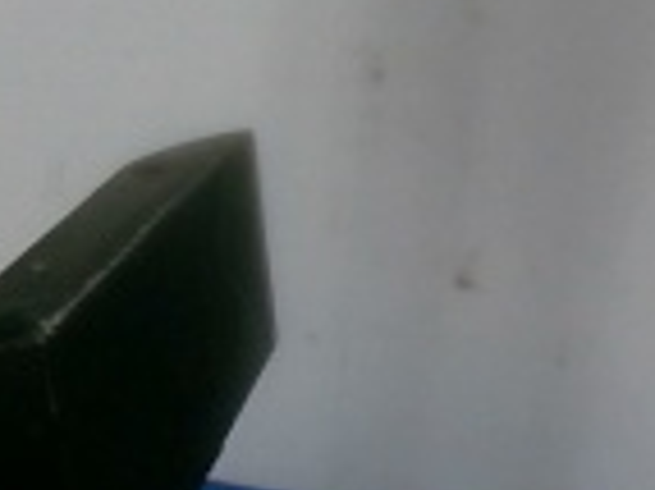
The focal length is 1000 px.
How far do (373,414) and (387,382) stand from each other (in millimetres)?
12

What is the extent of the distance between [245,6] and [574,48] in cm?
11.6

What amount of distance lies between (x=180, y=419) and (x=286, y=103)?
26.9 cm

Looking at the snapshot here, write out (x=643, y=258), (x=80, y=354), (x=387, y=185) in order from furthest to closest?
(x=387, y=185), (x=643, y=258), (x=80, y=354)

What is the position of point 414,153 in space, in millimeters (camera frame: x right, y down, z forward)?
(30, -31, 339)

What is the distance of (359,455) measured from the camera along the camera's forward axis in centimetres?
36.0

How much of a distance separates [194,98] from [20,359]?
29.8 centimetres

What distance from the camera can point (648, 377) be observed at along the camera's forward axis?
0.32m

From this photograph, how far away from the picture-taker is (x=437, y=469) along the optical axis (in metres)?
0.35

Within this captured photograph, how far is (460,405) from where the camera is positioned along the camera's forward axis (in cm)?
34.5

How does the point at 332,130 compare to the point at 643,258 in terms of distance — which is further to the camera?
the point at 332,130

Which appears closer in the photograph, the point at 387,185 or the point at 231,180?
the point at 231,180

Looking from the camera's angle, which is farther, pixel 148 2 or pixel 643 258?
pixel 148 2

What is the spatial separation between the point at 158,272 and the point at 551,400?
0.874 feet

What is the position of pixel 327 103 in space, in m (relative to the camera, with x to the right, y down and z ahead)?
(0.001, -0.049, 0.348)

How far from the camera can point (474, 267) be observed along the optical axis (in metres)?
0.34

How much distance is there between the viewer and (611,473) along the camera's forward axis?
32.9 cm

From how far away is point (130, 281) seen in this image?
8.3cm

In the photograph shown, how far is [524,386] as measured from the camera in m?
0.34

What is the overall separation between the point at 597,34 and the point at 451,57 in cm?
5.0

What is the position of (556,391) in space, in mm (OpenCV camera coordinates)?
(77, 50, 332)

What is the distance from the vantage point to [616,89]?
1.025 ft

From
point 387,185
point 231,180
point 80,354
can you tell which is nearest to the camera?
point 80,354
